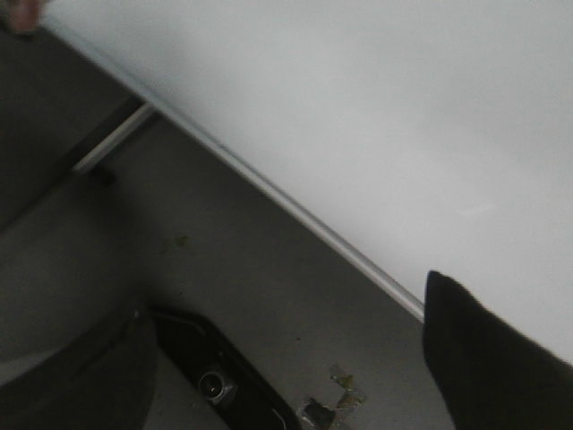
checking depth order, pixel x=281, y=240 or pixel x=438, y=179 nearer the camera? Tell me briefly. pixel x=438, y=179
distance from camera to pixel x=15, y=287 (millimeters)? A rough figure will do. Tell me briefly. Around 1071 millimeters.
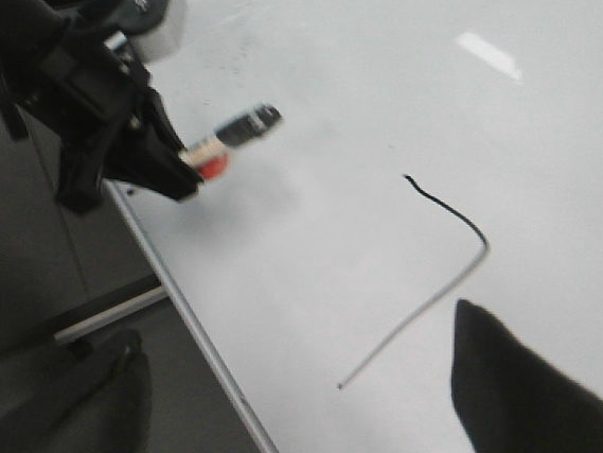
checking depth order, pixel x=371, y=88 or pixel x=512, y=450 nearer the camera? Tell me briefly. pixel x=512, y=450
distance from camera to pixel x=174, y=419 (millimeters)? A rough figure will do. Tell me briefly. Around 1124 millimeters.
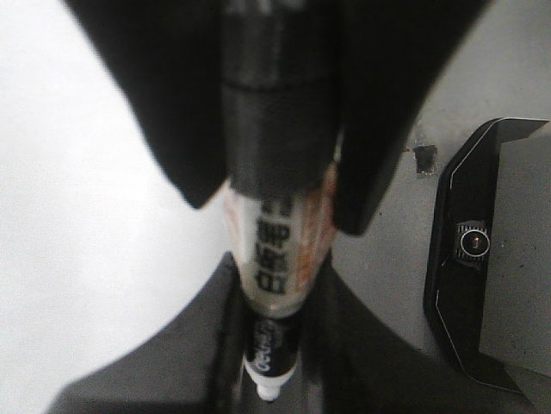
checking depth order, pixel x=244, y=152 or pixel x=235, y=262 nearer the camera? Tell me briefly. pixel x=244, y=152
distance from camera to pixel x=428, y=198 (millimeters)? A rough figure will do. Tell me briefly. Around 943 millimeters.
